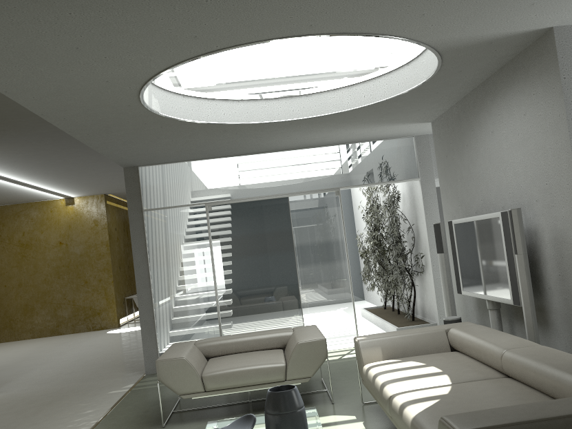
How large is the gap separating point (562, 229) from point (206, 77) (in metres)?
3.21

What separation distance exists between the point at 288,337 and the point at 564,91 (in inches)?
131

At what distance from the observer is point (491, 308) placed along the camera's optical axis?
5558mm

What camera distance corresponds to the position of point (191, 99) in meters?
5.86

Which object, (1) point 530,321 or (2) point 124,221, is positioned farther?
(2) point 124,221

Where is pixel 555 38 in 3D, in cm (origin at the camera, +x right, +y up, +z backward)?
(190, 124, -426)

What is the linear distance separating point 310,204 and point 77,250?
349 inches

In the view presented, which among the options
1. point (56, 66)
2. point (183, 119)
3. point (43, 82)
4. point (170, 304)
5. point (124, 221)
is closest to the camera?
point (56, 66)

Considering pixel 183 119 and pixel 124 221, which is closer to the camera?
pixel 183 119

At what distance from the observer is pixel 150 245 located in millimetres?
8008

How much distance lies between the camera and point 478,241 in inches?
221

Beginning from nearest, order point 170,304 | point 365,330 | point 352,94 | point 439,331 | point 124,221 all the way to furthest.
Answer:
point 439,331 → point 352,94 → point 170,304 → point 365,330 → point 124,221

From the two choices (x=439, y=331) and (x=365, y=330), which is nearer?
(x=439, y=331)

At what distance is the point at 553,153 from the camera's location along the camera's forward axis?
4.47m

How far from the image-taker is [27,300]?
587 inches

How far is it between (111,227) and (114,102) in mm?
11022

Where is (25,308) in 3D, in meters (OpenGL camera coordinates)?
(-6.28, -2.26, -14.89)

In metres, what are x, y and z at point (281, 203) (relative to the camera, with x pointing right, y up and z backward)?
(-0.05, 0.15, -8.07)

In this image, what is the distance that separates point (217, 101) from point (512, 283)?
3239 millimetres

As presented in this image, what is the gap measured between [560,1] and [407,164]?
4474 millimetres

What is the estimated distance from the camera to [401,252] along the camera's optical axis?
830 cm

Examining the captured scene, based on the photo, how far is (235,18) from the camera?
3.48 metres

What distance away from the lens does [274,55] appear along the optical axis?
505 cm
